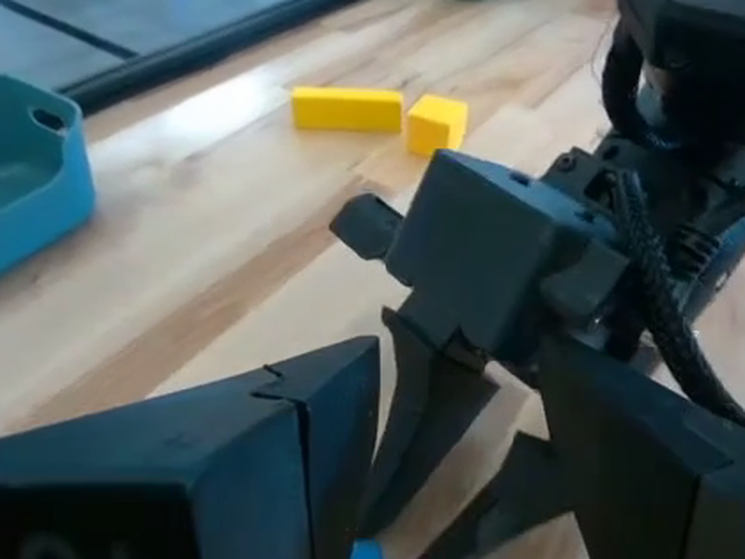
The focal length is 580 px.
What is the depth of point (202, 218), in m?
0.332
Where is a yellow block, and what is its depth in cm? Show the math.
Pixel: (437, 115)
Endpoints: (409, 126), (466, 126)
Span in the image = 466 - 409 = 57 px
Actual span ≈ 3.8 cm
Distance = focal length · actual span / span in the image = 580 · 3.8 / 57 = 38.7 cm
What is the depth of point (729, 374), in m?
0.263
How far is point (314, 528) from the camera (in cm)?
6.2
